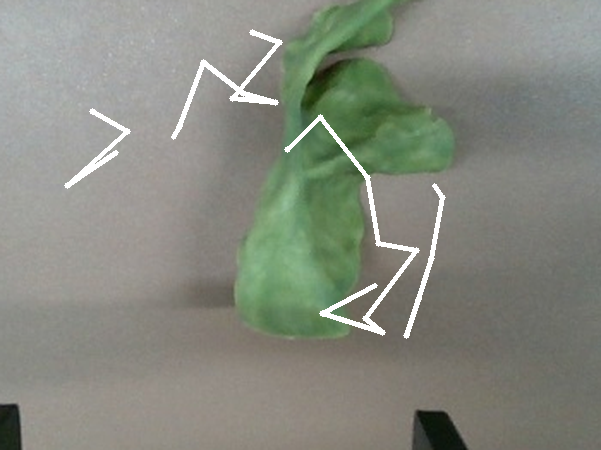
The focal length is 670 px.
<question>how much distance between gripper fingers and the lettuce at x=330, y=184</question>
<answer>From the end effector fingertips to the lettuce at x=330, y=184 it is 0.104 m.</answer>
